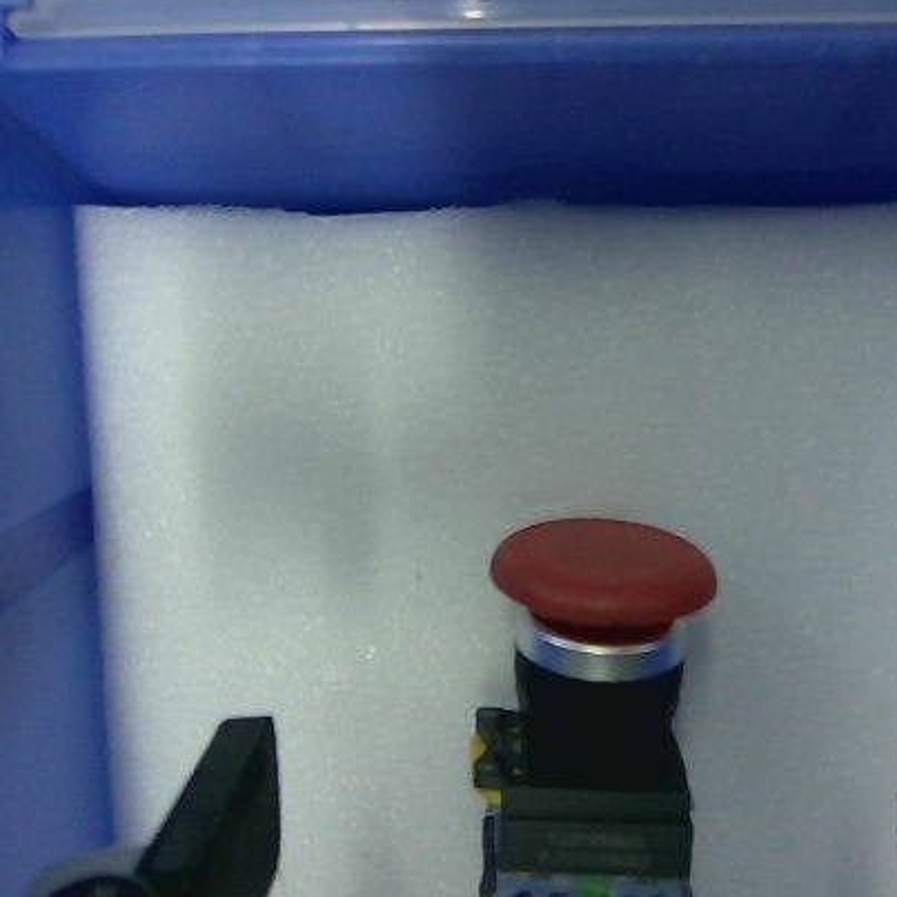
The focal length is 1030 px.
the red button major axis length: 37 millimetres
